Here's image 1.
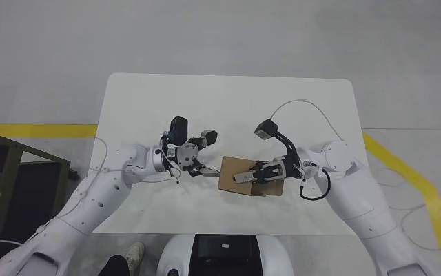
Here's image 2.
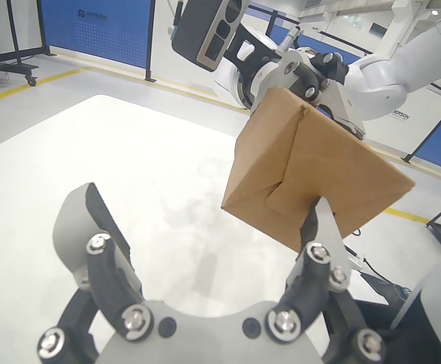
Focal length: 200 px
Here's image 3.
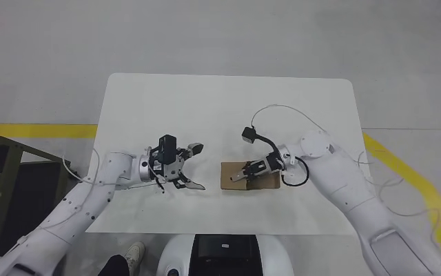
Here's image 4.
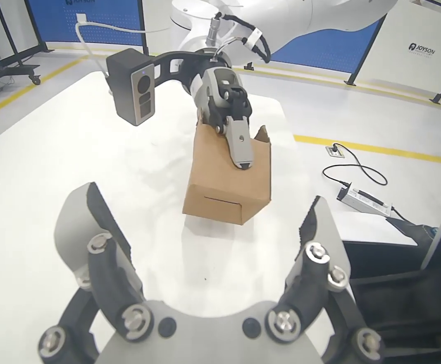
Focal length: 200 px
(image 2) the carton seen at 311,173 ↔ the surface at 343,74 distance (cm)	10.3
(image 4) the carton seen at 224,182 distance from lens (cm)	19.2
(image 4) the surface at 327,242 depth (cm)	9.1
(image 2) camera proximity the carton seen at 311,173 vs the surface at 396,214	carton seen at 311,173
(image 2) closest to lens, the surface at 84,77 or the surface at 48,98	surface at 48,98
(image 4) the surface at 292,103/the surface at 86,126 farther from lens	surface at 292,103
